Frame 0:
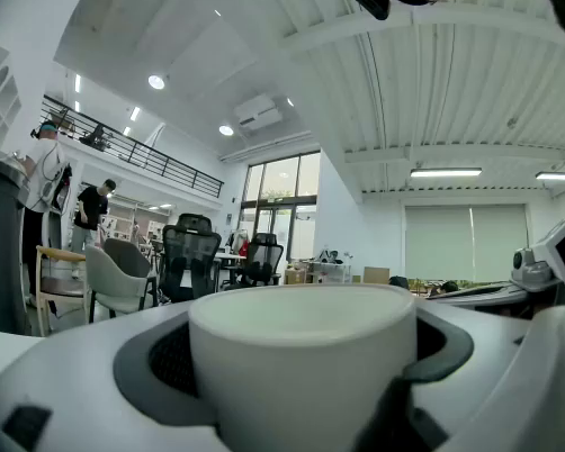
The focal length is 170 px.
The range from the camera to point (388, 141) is 1.97 metres.
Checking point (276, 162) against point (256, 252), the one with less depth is point (256, 252).
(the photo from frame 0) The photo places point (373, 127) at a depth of 1.81 metres.
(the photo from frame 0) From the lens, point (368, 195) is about 3.95 metres away.
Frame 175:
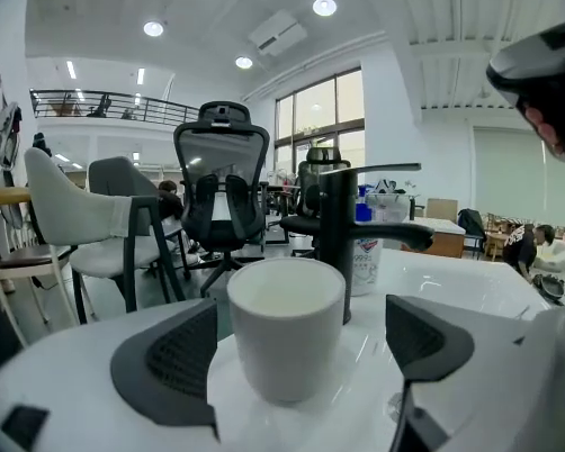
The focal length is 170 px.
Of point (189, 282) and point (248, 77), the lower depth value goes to point (189, 282).
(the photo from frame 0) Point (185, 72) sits 3.70 metres from the camera.
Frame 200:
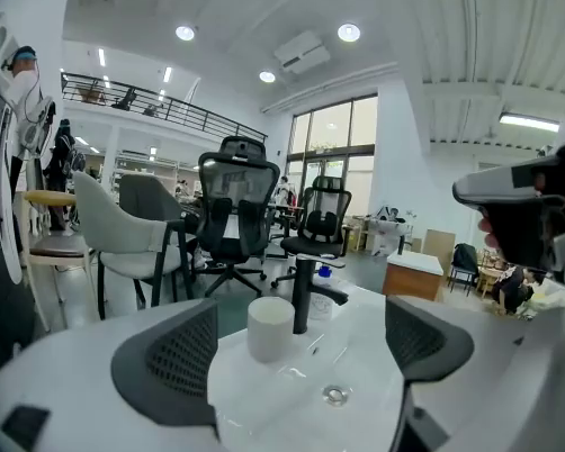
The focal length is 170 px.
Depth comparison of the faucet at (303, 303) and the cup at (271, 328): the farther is the faucet.
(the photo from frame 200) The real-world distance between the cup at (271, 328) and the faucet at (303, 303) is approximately 0.11 metres.
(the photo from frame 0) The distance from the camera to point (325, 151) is 2.18 metres.
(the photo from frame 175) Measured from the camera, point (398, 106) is 2.63 metres away.
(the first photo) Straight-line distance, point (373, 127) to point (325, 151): 0.72 metres.
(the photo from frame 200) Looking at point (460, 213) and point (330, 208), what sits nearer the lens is point (330, 208).
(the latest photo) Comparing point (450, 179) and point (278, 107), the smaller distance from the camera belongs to point (450, 179).
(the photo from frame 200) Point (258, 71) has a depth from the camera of 4.67 metres.
